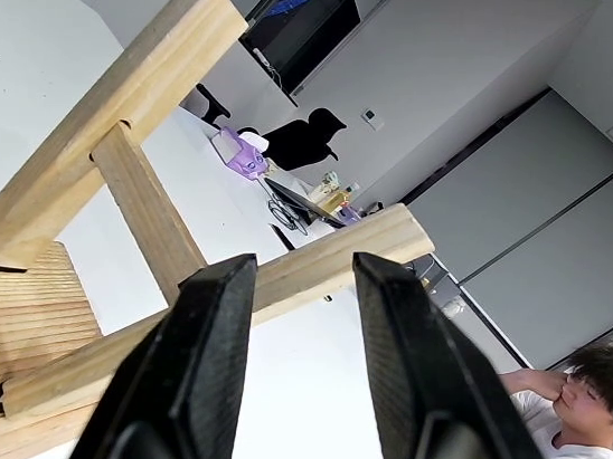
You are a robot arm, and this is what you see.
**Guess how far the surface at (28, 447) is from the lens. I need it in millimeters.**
about 163 millimeters

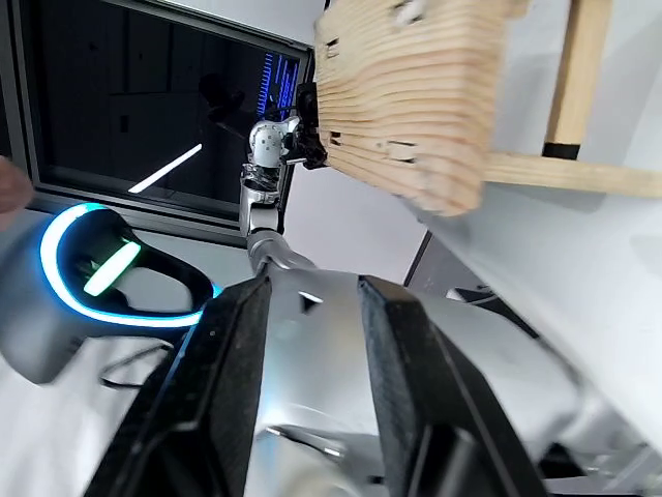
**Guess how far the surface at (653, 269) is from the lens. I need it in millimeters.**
about 273 millimeters

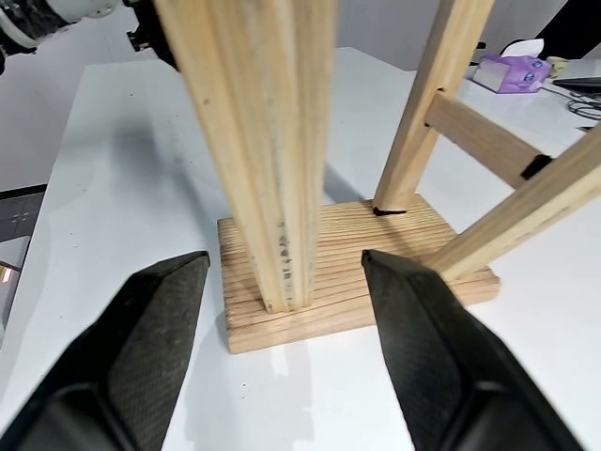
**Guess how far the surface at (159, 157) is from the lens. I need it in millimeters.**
about 397 millimeters

